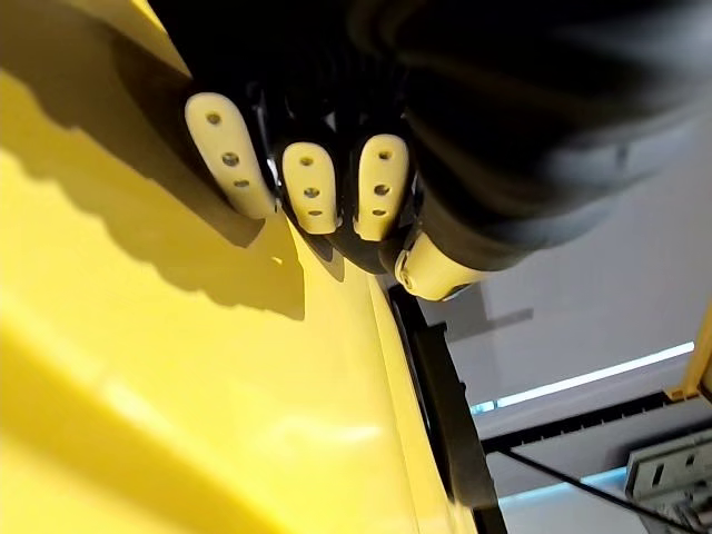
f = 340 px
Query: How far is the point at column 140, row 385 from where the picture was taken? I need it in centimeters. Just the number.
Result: 4.0
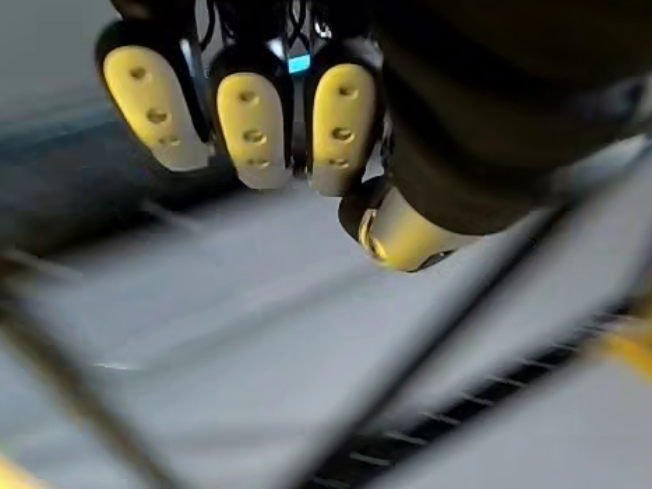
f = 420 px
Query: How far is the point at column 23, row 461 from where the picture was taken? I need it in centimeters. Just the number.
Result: 30.1
